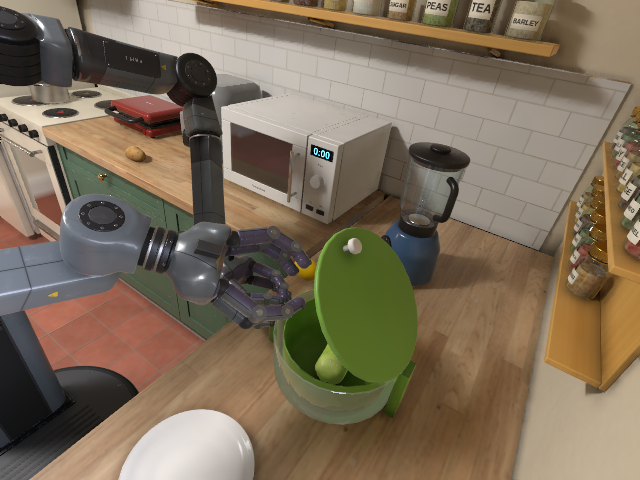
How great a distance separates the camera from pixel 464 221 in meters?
1.37

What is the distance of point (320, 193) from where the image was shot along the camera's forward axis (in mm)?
1179

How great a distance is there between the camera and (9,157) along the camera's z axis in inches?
83.22

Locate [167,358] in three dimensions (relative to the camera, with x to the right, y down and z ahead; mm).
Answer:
(-752, 584, 1782)

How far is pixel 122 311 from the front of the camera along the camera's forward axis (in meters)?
2.00

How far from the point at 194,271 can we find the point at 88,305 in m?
1.93

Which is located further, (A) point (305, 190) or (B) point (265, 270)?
(A) point (305, 190)

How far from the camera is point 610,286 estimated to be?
56.0cm

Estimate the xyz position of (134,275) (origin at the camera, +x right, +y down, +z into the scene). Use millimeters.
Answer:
(-978, 187, 1905)

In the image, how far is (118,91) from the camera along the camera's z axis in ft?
7.20

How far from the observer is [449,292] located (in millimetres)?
1018

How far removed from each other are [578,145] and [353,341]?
39.19 inches

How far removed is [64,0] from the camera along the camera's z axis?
6.694ft

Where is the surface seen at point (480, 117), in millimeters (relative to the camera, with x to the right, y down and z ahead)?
(530, -405, 1194)

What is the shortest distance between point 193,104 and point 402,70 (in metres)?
0.76

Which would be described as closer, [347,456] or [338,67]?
[347,456]

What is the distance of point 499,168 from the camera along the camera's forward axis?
1.23 m

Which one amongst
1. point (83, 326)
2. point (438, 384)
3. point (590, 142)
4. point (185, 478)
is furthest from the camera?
point (83, 326)

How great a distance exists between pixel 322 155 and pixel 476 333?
658mm

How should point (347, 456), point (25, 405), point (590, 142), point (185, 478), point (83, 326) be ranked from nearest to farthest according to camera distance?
point (185, 478)
point (347, 456)
point (590, 142)
point (25, 405)
point (83, 326)

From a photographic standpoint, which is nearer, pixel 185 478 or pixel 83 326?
pixel 185 478

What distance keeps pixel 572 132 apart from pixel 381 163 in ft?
2.01

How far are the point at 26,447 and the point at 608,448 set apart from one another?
153.4 cm
